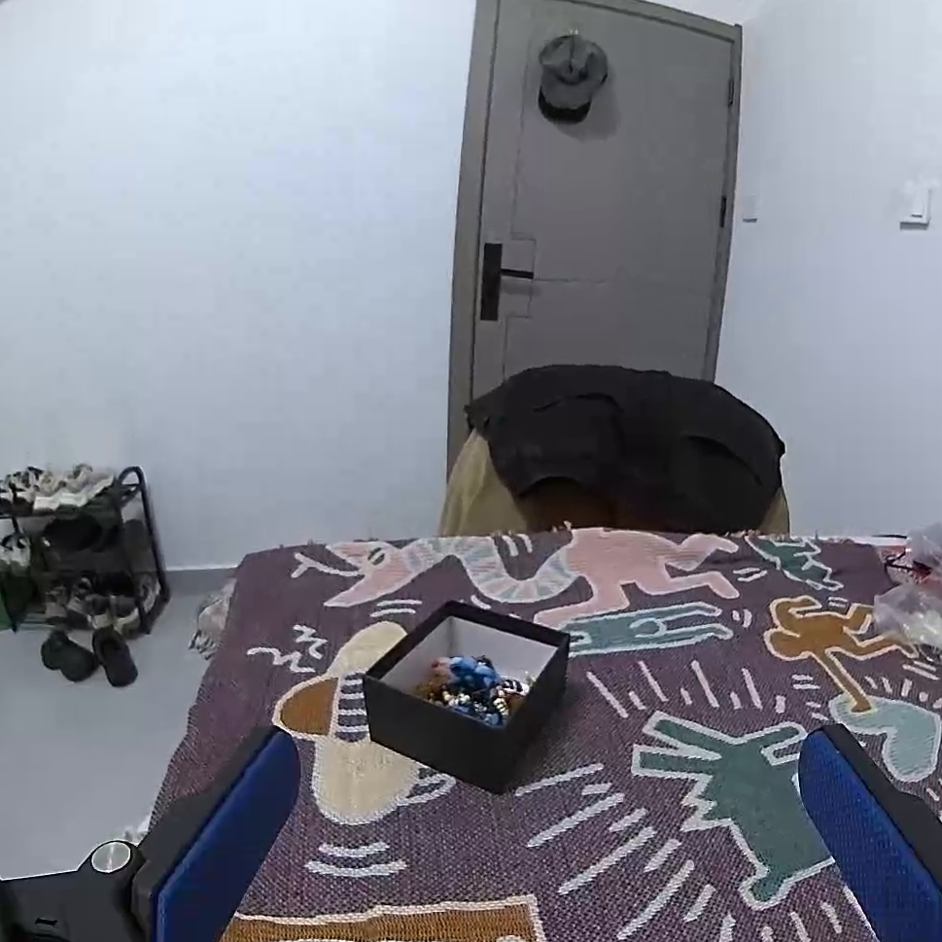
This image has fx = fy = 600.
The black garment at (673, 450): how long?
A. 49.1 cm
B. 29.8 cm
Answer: A
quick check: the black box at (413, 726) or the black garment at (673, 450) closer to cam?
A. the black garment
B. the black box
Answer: B
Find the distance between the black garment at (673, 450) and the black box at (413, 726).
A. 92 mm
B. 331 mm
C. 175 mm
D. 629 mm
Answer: D
